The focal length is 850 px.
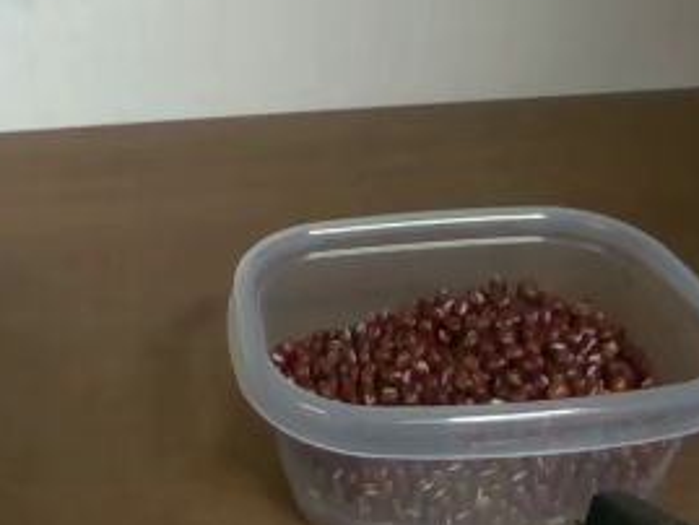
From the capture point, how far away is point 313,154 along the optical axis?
567mm

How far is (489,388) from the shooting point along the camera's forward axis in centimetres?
30.4

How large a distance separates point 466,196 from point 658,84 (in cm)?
24.3

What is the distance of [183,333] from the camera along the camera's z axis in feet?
1.304

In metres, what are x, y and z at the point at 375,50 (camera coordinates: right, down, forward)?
(0.017, -0.152, 0.615)

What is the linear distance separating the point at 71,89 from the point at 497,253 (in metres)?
0.361

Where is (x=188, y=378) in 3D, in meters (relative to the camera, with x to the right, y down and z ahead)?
(-0.072, 0.051, 0.371)

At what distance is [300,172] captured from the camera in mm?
543

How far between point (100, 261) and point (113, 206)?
0.062 m

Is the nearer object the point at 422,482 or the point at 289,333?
the point at 422,482

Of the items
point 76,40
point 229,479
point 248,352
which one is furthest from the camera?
point 76,40

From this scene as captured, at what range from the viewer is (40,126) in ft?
1.928

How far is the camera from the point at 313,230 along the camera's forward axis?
0.335m

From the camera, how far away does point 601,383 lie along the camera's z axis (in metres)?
0.312

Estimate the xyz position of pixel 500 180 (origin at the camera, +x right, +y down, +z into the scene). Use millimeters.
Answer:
(89, -51, 546)

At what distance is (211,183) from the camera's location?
0.529 metres

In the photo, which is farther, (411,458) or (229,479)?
(229,479)

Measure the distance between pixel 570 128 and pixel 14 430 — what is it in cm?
43.2

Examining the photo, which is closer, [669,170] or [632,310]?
[632,310]

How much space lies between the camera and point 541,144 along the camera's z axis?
23.33 inches

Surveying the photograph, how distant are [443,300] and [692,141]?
327 mm

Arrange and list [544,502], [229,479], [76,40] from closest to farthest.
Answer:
[544,502], [229,479], [76,40]

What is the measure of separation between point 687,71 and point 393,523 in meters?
0.506
